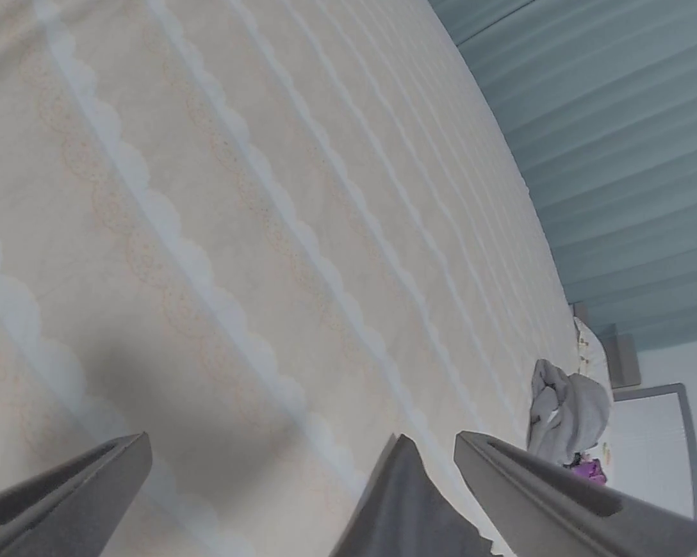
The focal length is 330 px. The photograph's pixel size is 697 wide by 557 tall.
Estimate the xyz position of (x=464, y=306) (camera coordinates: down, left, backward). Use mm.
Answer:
(32, -131, -371)

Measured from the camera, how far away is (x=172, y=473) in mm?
115

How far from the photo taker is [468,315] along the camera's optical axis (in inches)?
14.81

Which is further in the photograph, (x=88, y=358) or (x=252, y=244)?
(x=252, y=244)

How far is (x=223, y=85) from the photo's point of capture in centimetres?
18.7

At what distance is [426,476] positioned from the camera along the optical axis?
0.766ft

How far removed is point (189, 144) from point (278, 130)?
7.3 centimetres

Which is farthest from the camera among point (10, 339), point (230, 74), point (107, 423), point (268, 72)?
point (268, 72)

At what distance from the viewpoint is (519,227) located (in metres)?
0.76

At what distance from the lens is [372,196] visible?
28.2 cm

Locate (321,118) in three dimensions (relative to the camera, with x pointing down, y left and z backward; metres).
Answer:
(-0.132, 0.020, -0.257)

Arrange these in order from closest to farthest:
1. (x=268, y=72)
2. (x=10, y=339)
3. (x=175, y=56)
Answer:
(x=10, y=339) < (x=175, y=56) < (x=268, y=72)

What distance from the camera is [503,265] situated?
0.55 m

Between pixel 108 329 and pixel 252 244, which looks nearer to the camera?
pixel 108 329

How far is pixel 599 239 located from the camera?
1.32 meters

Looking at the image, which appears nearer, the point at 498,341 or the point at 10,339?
the point at 10,339

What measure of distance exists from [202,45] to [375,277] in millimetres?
208

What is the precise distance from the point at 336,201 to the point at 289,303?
0.09 m

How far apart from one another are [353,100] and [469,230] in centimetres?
24.3

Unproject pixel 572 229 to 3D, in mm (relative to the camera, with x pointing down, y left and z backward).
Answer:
(-219, -1015, -1364)

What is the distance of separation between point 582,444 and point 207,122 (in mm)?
657

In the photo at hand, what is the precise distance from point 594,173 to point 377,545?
155.9 centimetres

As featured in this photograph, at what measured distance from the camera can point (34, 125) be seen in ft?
0.32
